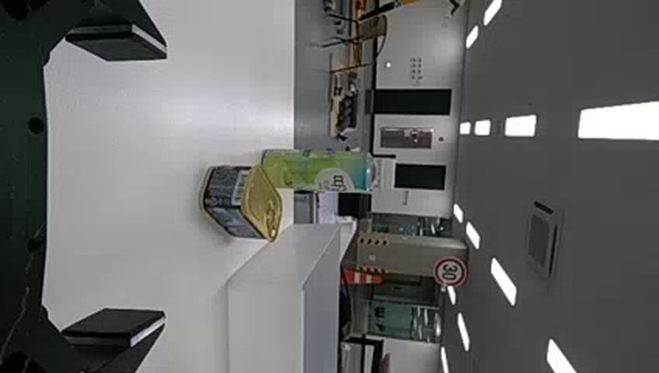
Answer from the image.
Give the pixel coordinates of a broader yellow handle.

No broader yellow handle in view

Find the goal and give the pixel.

Not visible

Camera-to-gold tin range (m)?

Approximately 0.31 metres

